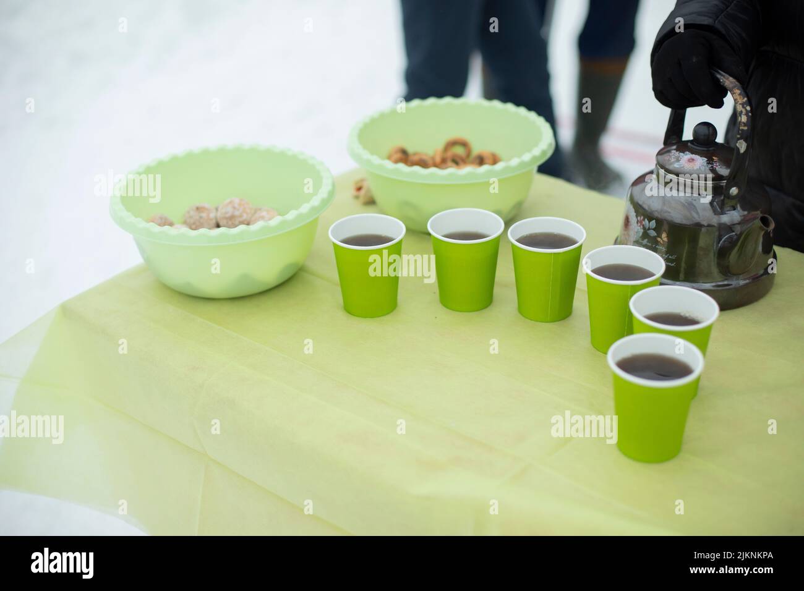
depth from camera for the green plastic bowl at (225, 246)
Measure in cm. 132.0 cm.
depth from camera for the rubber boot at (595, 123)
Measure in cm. 261.7 cm.
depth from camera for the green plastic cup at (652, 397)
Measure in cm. 108.4 cm.
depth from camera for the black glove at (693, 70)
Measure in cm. 131.1 cm.
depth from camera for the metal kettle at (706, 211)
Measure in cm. 125.6 cm.
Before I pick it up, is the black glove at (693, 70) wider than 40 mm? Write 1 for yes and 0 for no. 1
